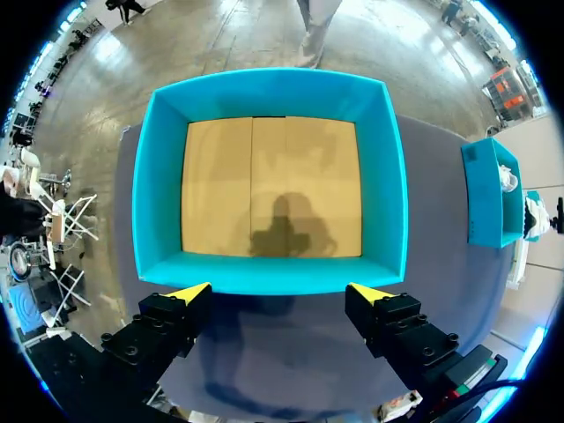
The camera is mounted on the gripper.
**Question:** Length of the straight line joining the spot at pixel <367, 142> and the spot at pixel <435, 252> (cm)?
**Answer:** 33.1 cm

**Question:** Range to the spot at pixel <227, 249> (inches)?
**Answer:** 13.3 in

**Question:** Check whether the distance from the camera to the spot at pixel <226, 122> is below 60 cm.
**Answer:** yes

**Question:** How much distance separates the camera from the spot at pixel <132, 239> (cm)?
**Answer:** 34.0 cm

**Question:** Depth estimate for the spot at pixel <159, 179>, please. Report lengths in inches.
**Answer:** 10.1 in

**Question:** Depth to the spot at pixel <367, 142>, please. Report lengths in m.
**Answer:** 0.295 m

